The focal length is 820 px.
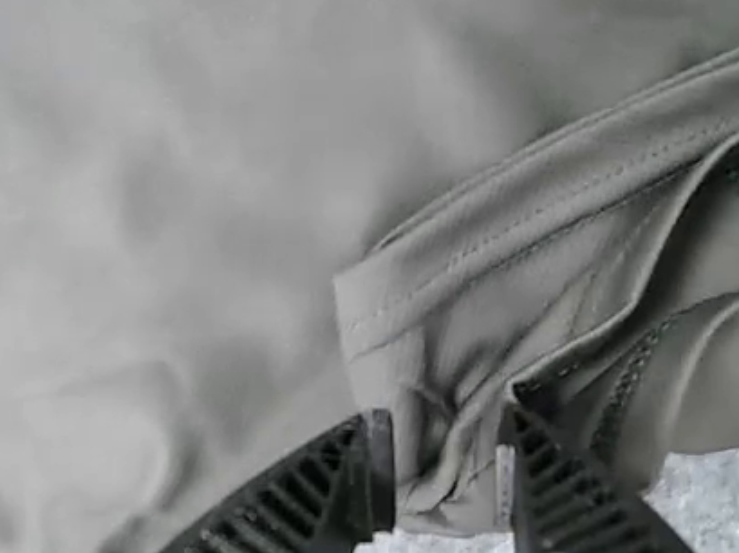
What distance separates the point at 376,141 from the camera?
0.17 meters

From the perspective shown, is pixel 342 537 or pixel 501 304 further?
pixel 501 304

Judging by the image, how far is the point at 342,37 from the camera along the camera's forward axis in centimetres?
16.9

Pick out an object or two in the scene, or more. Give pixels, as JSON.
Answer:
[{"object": "olive shirt", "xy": [626, 239]}]

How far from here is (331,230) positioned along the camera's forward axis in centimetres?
17.0

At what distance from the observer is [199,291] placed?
180mm

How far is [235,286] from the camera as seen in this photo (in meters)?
0.18

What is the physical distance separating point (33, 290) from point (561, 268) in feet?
0.38

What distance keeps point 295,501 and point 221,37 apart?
0.10 meters

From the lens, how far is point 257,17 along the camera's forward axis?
16.8cm

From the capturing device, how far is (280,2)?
167 mm

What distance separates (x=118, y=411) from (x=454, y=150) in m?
0.10

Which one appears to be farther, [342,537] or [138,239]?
[138,239]

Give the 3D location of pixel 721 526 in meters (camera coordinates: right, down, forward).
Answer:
(0.088, 0.063, 0.199)

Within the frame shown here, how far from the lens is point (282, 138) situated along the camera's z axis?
0.17m

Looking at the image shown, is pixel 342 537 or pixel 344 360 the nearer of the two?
pixel 342 537

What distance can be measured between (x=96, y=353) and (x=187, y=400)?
23mm

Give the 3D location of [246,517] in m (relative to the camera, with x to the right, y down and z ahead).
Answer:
(-0.015, 0.029, 0.100)
